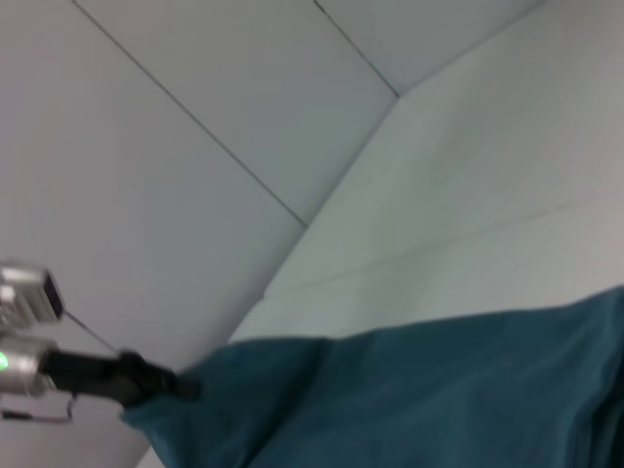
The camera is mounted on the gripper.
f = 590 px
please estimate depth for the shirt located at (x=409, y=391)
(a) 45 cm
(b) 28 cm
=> a
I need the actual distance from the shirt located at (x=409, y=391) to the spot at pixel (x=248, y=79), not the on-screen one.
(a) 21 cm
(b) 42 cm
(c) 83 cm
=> c
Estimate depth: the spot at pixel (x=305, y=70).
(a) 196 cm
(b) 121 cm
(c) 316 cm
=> b
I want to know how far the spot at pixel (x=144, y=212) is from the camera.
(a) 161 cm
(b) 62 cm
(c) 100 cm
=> c
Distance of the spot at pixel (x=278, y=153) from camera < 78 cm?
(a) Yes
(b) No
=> b
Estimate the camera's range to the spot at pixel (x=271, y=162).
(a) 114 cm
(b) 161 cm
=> a
